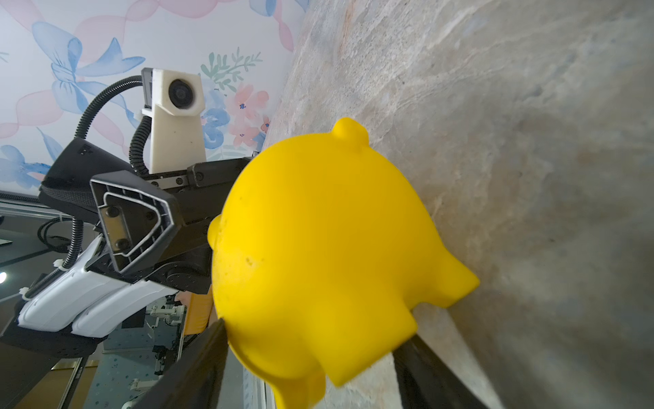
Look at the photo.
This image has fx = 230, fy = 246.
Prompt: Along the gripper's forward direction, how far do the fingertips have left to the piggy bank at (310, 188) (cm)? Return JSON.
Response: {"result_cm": 1.5}

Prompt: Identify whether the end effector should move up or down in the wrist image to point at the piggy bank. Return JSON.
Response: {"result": "up"}

